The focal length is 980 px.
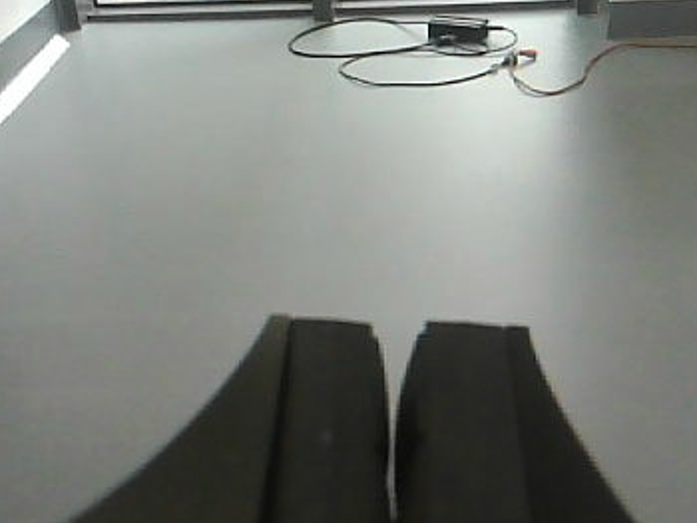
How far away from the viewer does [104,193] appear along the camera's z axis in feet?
7.10

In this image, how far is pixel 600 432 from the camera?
141.7cm

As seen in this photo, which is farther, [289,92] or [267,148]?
[289,92]

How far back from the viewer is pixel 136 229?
6.620 feet

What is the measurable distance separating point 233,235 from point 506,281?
0.55 meters

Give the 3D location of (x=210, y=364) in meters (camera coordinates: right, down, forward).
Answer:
(-0.221, 0.165, 1.620)

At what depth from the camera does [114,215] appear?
2076mm

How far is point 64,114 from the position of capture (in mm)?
2571

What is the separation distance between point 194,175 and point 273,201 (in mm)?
239

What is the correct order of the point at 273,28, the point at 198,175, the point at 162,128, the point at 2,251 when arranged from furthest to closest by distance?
the point at 273,28 → the point at 162,128 → the point at 198,175 → the point at 2,251

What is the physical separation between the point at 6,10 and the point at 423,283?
166.2 centimetres

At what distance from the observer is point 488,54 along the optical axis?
270.9 centimetres

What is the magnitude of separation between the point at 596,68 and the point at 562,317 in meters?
1.14

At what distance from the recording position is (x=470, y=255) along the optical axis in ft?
6.02

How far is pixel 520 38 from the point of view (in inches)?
110.86

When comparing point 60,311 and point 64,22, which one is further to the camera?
point 64,22

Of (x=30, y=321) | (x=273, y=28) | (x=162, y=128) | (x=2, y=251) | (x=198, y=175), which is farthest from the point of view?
(x=273, y=28)

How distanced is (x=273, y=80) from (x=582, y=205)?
41.01 inches

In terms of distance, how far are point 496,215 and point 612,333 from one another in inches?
16.74

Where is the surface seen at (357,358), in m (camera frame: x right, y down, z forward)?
(0.001, 0.011, 0.117)

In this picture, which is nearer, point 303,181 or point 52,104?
point 303,181

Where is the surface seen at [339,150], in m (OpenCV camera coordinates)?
(-0.019, -0.256, 2.265)

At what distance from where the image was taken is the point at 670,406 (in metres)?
1.45
